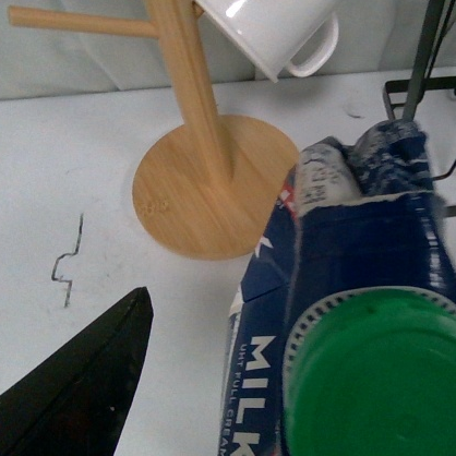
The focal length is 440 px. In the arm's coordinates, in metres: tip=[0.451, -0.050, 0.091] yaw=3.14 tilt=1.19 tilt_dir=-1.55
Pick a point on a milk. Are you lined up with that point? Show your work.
Milk: at (368, 302)
Where the gripper would land if lowered straight down: (319, 292)
Error right in the picture ≈ 0.004 m
Error up in the picture ≈ -0.022 m
Picture right, in the arm's axes = (cos(yaw), sin(yaw)) = (cos(3.14), sin(3.14)) = (-1.000, 0.002)
Picture up, in the arm's axes = (-sin(yaw), cos(yaw)) = (-0.002, -1.000)
Move = error right × picture right + error up × picture up = 0.004 × (-1.000, 0.002) + (-0.022) × (-0.002, -1.000) = (-0.004, 0.022) m
New position = tip + move = (0.451, -0.050) + (-0.004, 0.022) = (0.447, -0.028) m
Distance to move = √((-0.004)² + 0.022²) = 0.022 m
Lined up (within 0.02 m)? 0.022 ≥ 0.02, so no
